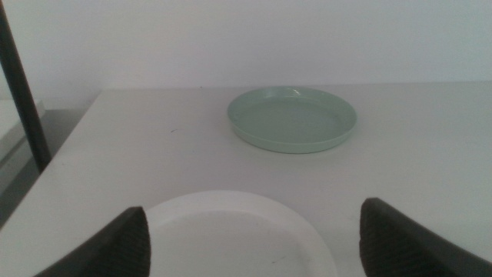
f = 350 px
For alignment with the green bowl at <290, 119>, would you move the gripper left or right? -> right
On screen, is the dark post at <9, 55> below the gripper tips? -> no
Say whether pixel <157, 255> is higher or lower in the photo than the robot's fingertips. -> lower
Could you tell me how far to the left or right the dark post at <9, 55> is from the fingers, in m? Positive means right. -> -0.259
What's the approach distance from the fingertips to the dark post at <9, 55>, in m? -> 0.288
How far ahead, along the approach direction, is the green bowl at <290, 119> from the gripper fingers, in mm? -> 411
